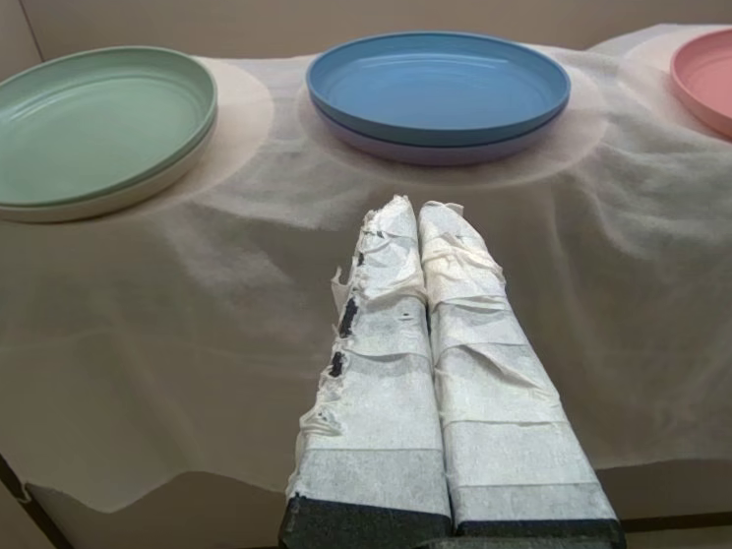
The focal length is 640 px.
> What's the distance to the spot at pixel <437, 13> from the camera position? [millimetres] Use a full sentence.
Seen from the camera, the spot at pixel <437, 13> lies at a depth of 669 millimetres.
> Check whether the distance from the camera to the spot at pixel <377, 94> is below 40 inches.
Yes.
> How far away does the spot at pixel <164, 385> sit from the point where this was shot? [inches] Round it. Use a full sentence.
The spot at pixel <164, 385> is at a depth of 17 inches.
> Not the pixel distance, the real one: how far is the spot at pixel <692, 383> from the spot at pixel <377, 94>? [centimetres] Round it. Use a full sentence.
The spot at pixel <692, 383> and the spot at pixel <377, 94> sit about 32 centimetres from each other.
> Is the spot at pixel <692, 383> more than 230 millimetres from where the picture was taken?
Yes.
